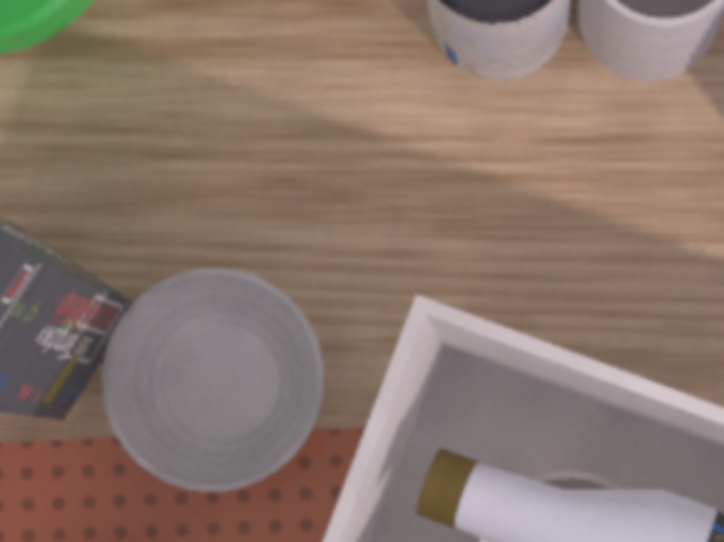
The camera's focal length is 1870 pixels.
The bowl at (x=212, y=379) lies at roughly 90 centimetres from the camera.
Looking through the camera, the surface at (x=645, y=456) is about 87 centimetres away.
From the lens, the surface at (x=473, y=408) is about 88 centimetres away.
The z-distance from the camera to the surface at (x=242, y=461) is 88 centimetres.
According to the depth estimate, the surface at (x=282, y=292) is 90 centimetres from the camera.
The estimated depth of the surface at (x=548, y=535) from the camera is 76 centimetres.
